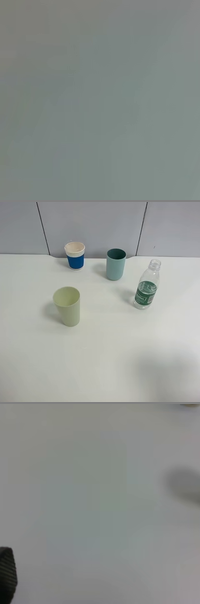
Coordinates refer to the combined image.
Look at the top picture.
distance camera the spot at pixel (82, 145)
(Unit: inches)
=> 15.4 in
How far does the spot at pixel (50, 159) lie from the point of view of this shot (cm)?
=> 38.3 cm
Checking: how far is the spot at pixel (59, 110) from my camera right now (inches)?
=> 16.1 in
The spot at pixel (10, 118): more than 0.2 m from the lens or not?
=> Yep
